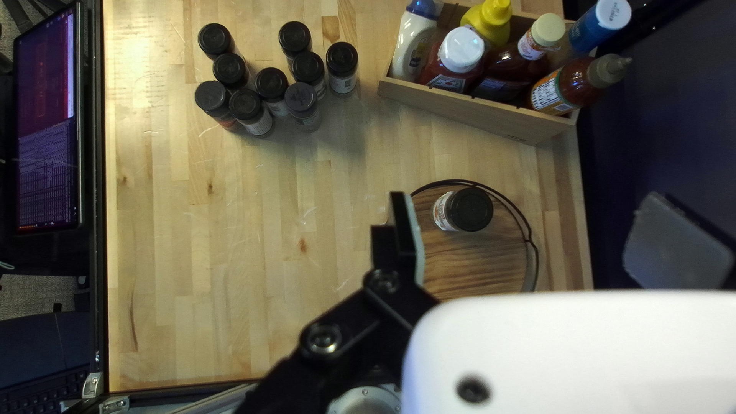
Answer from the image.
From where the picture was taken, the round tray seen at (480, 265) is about 0.623 m away.
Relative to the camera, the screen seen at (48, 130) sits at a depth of 0.653 m.
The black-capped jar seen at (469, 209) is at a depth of 0.492 m.
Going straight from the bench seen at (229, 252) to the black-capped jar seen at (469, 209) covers 0.372 m.
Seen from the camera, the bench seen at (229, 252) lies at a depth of 0.632 m.
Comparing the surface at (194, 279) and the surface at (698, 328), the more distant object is the surface at (194, 279).
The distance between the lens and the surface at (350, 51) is 0.556 m.
